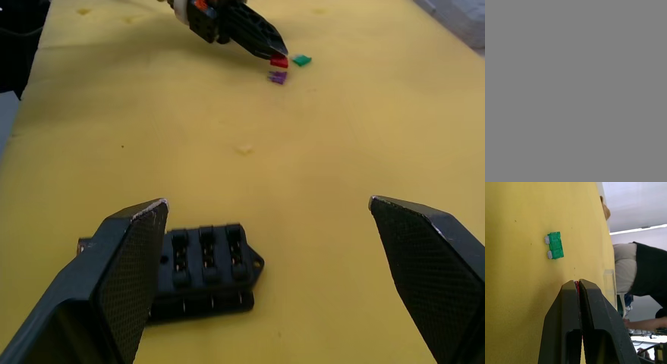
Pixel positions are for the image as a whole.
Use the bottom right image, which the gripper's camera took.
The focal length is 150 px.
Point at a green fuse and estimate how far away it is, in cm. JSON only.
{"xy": [554, 245], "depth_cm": 11.9}
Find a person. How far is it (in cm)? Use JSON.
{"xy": [647, 277], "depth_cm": 89.7}
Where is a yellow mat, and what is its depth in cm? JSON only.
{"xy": [498, 277], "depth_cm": 7.4}
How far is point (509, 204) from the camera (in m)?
0.089
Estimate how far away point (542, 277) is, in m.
0.110
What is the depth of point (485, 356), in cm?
6.4
